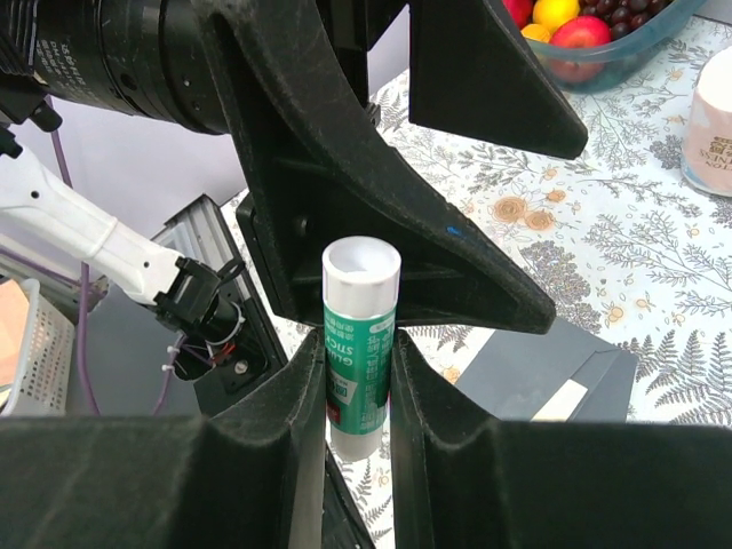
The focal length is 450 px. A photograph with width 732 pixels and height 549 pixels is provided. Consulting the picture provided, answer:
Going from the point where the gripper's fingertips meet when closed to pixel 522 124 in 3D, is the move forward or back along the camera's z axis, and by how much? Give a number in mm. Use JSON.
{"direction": "forward", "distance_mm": 38}

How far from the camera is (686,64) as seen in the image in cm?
55.9

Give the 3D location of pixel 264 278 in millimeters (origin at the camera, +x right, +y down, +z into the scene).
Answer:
(-30, 0, 133)

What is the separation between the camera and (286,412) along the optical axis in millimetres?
81

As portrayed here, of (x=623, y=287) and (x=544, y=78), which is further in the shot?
(x=623, y=287)

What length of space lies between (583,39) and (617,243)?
0.885ft

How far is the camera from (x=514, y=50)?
166 millimetres

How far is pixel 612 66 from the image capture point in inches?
21.87

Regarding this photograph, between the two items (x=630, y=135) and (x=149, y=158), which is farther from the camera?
(x=149, y=158)

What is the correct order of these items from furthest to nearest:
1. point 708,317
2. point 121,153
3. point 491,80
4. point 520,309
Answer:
1. point 121,153
2. point 708,317
3. point 491,80
4. point 520,309

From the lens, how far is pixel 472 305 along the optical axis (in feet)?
0.45

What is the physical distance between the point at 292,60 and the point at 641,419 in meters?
0.43

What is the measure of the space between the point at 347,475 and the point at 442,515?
17.96 inches

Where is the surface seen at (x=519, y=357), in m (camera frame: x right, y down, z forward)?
(0.156, 0.079, 0.457)

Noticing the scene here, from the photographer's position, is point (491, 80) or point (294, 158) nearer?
point (294, 158)

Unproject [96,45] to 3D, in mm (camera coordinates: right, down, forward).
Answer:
(-88, -77, 145)

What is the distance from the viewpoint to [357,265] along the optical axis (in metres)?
0.11

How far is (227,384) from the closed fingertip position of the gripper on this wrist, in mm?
489

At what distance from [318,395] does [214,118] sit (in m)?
0.11

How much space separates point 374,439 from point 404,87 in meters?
0.73

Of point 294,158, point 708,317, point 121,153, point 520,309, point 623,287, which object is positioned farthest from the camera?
point 121,153

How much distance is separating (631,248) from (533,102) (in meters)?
0.36

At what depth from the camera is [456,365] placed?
1.579 ft

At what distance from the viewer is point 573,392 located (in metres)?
0.42

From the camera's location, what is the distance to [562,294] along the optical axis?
18.68 inches

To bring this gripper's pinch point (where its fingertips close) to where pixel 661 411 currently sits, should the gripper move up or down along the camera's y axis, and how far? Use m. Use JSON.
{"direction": "down", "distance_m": 0.095}

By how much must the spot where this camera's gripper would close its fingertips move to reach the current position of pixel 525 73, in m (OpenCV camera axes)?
(0.062, -0.098, 0.022)
